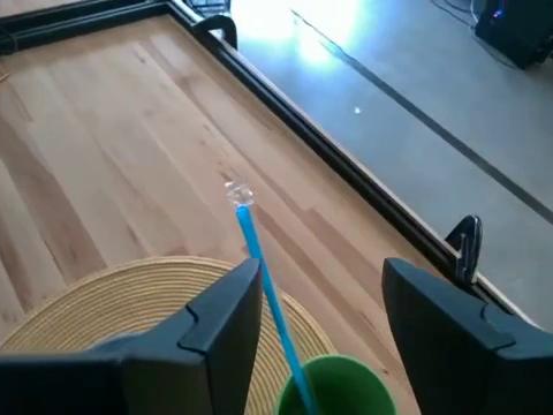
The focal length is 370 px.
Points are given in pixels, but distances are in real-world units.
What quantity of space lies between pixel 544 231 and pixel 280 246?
173.2cm

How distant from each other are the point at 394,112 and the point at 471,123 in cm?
45.4

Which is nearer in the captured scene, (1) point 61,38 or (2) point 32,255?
(2) point 32,255

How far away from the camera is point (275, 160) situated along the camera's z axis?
54.9cm

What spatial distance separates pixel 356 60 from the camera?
2299 mm

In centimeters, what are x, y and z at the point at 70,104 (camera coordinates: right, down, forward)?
(-31.0, -15.6, 57.3)

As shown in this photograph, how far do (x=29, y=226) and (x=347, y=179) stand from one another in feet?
1.343

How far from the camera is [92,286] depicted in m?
0.413

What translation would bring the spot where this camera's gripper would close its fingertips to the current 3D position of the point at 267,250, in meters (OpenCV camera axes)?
(-0.025, 0.035, 0.354)

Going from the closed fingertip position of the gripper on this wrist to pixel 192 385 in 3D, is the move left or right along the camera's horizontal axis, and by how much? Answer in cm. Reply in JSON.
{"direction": "left", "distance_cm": 2.7}

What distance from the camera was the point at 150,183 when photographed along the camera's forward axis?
503 millimetres

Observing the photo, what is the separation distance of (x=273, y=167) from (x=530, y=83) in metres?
2.596

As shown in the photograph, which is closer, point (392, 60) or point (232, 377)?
point (232, 377)

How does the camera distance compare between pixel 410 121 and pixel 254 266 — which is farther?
pixel 410 121

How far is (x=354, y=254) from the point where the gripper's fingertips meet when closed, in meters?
0.374

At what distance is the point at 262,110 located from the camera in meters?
0.608

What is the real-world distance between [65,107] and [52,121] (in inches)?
1.28

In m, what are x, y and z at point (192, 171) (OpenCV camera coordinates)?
(-0.115, -0.050, 0.522)

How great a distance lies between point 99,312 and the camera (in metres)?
0.398

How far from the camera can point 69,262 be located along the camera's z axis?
43.0 cm

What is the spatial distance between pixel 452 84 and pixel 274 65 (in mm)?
1106

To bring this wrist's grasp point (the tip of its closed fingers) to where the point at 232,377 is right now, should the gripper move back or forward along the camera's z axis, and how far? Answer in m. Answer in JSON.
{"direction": "back", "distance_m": 0.035}

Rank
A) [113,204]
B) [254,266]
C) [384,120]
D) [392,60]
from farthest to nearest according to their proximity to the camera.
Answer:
[392,60] > [384,120] > [113,204] > [254,266]

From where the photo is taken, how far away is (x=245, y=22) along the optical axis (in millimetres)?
2423

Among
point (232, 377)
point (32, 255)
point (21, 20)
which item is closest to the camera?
point (232, 377)

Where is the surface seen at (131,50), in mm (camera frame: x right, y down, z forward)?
(-253, -277, 664)

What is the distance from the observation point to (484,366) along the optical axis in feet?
0.193
